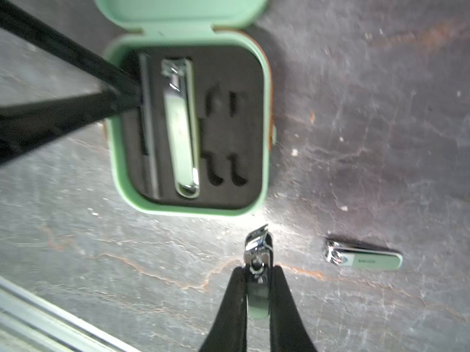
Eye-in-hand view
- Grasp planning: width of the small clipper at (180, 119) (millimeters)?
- About 21 mm, judging by the image.
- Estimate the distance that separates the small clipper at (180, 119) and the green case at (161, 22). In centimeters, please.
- About 5.7 cm.
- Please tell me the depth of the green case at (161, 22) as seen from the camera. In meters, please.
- Roughly 0.127 m from the viewpoint.
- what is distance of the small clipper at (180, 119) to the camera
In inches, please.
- Close to 5.3 in.
